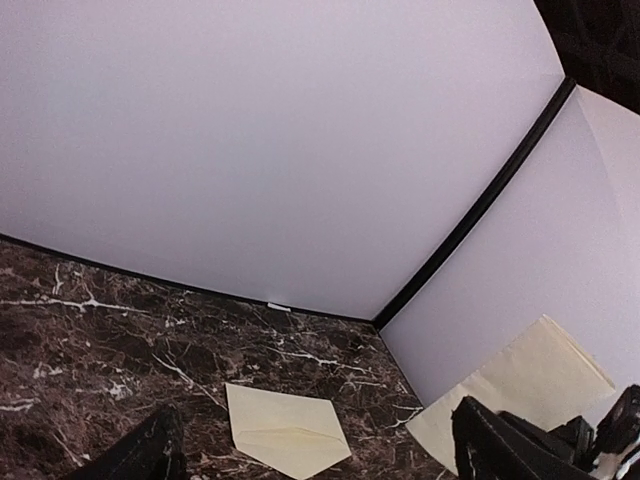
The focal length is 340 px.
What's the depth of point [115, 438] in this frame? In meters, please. 0.335
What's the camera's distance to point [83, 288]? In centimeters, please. 48.3
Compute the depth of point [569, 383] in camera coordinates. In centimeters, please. 19.2
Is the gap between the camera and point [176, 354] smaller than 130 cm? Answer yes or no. Yes
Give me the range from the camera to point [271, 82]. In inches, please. 19.9
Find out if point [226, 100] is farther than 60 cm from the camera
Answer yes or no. No
